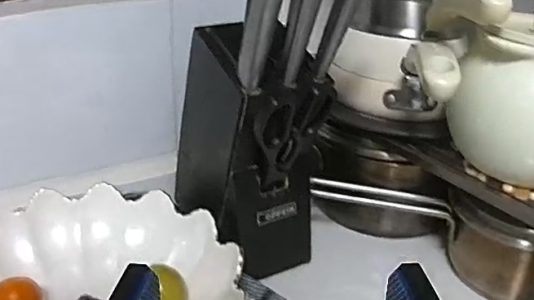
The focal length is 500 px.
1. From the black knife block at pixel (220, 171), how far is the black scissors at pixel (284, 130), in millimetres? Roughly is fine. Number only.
75
